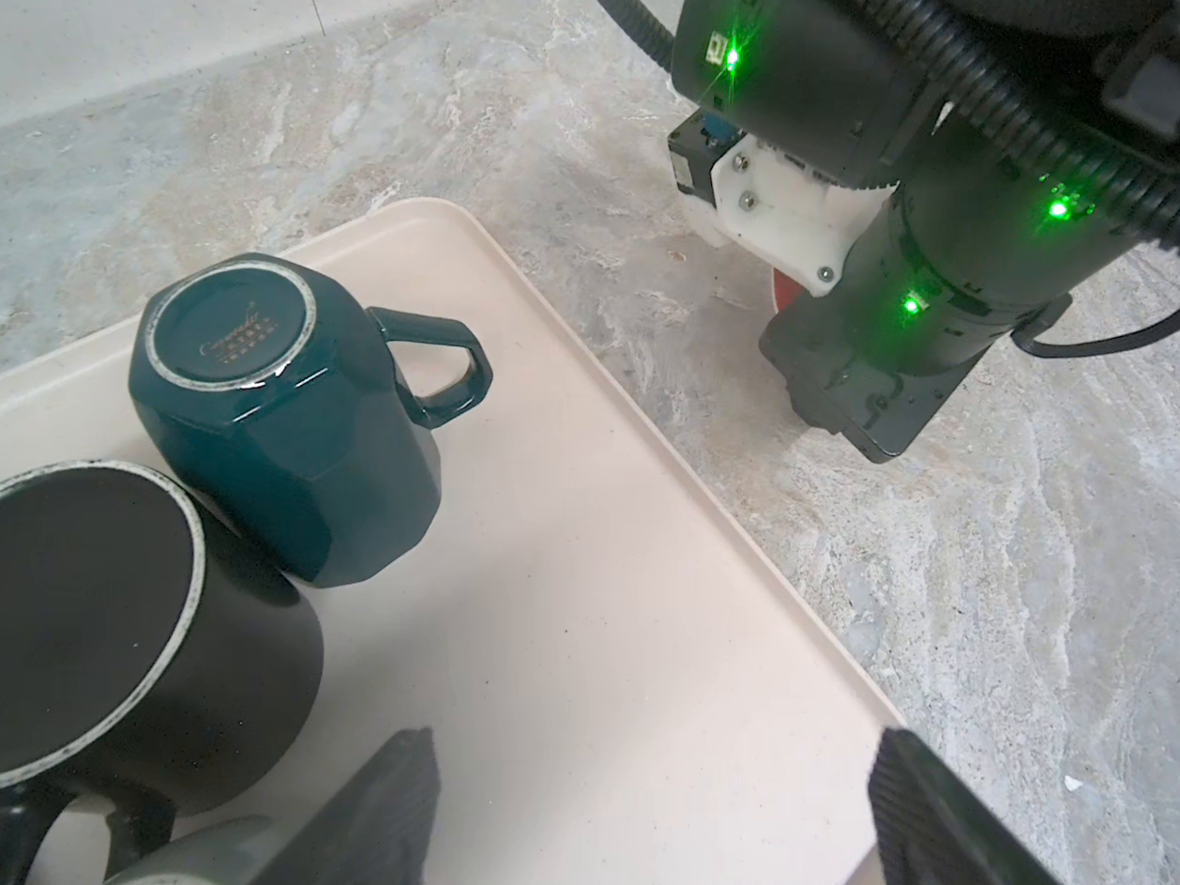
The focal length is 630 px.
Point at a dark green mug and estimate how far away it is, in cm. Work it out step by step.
Location: (285, 419)
Opposite edges: (241, 527), (342, 287)
Apparent size = √((342 - 241)² + (527 - 287)²) = 260 px
Physical size ≈ 8.0 cm
Depth = focal length × physical size / apparent size = 630 × 8.0 / 260 = 19.4 cm
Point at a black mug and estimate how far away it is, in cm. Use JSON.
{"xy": [85, 646], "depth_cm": 15.6}
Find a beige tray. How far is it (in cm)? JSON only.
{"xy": [655, 720], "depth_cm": 24.5}
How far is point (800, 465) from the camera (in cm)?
31.2
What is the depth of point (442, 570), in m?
0.267
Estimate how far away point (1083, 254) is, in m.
0.162
